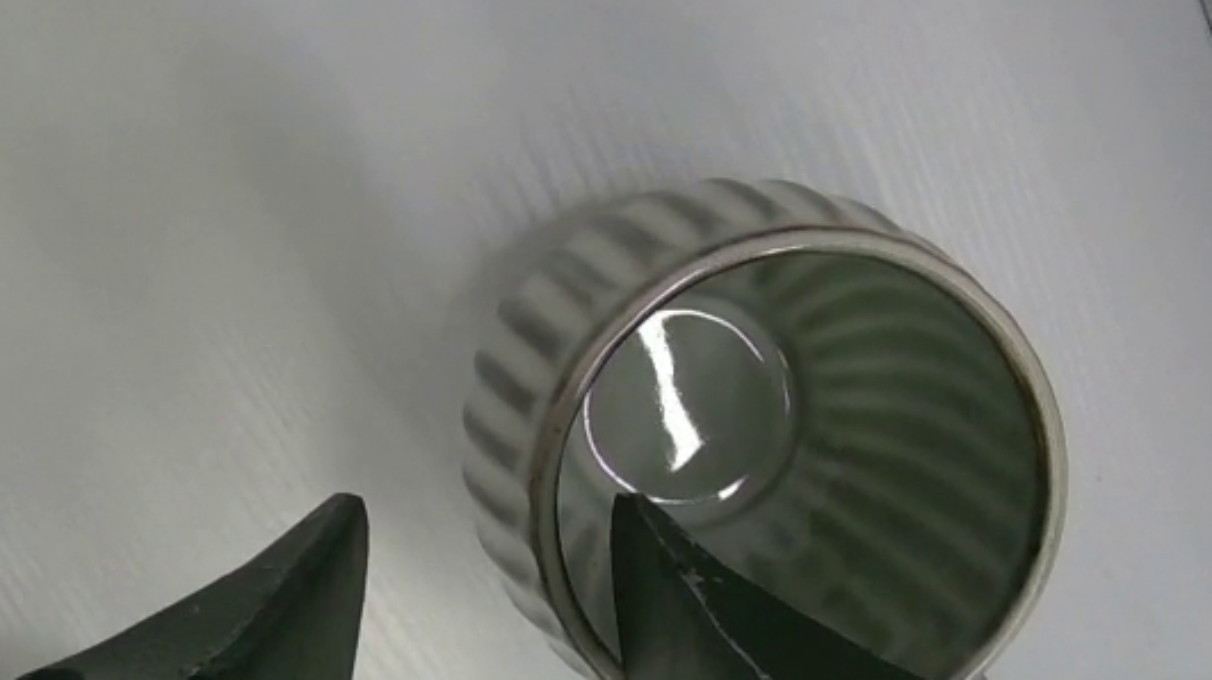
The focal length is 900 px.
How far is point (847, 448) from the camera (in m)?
0.195
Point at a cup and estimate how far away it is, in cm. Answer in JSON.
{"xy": [761, 359], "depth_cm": 21.1}
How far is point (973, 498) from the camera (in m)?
0.157
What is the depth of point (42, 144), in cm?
19.0
